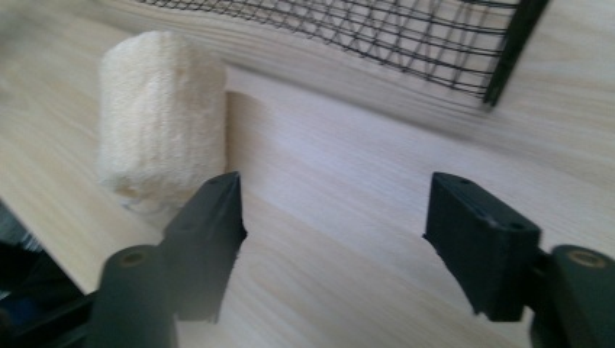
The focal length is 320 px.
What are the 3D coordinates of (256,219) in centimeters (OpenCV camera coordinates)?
(-2.9, 2.6, 17.7)

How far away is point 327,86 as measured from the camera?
0.187m

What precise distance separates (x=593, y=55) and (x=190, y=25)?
0.825ft

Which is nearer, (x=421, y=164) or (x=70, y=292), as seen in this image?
(x=421, y=164)

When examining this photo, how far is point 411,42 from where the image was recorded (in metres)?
0.177

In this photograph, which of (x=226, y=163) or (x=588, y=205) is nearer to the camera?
(x=588, y=205)

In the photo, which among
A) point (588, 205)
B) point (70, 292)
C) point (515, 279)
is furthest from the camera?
point (70, 292)

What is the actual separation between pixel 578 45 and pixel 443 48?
59 millimetres

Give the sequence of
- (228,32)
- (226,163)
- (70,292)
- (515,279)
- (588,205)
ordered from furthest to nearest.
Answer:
(70,292) > (228,32) > (226,163) > (588,205) > (515,279)

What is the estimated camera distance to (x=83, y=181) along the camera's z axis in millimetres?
231

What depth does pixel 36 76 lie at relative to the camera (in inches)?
11.64

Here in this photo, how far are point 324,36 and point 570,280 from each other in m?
0.180

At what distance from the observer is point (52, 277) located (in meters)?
0.309

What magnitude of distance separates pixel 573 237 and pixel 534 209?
1.7 cm

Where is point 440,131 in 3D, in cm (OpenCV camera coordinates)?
(6.7, -2.1, 15.8)

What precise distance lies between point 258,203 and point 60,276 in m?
0.260

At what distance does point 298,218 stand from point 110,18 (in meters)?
0.267

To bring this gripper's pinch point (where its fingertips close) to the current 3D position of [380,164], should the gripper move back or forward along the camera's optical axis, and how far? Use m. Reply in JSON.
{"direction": "forward", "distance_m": 0.051}

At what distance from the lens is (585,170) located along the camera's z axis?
13.3 centimetres

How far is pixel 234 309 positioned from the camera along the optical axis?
0.545ft

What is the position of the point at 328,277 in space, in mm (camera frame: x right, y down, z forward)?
(11, 51, 155)

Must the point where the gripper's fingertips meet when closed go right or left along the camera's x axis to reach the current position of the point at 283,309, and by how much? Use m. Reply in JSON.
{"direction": "left", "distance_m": 0.021}

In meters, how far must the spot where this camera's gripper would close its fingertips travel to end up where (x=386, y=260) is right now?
0.058

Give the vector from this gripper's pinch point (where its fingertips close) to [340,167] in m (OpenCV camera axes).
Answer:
(0.009, -0.010, 0.058)

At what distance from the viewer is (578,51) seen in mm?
147

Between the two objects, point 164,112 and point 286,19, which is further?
point 286,19

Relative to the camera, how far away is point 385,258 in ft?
0.491
